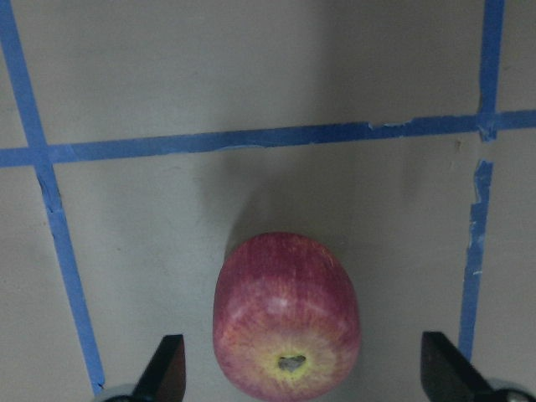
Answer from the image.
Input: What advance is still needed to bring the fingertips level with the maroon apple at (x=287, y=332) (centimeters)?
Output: about 0.7 centimeters
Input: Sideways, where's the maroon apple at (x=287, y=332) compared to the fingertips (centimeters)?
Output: left: 0.5 centimeters
